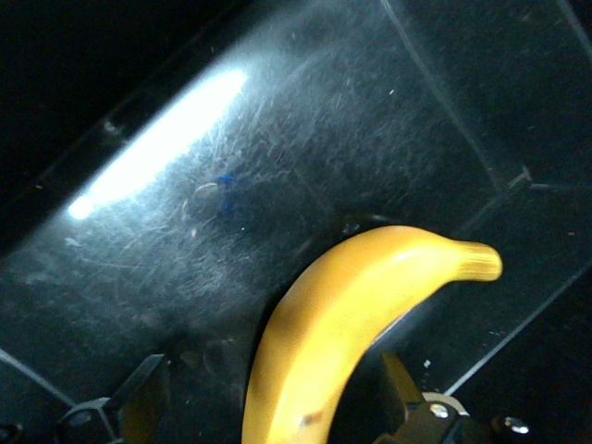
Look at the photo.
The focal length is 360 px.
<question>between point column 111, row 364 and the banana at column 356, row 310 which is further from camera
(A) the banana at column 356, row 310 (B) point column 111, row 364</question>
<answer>B</answer>
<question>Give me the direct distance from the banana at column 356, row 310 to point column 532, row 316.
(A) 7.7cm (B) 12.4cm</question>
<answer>B</answer>
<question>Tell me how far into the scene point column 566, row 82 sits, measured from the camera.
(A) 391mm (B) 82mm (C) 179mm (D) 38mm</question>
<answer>C</answer>
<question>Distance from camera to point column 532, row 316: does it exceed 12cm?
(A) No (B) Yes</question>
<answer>B</answer>
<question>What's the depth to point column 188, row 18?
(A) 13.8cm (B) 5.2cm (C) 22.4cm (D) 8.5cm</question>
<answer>A</answer>
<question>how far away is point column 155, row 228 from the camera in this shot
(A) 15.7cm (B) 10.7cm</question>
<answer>A</answer>
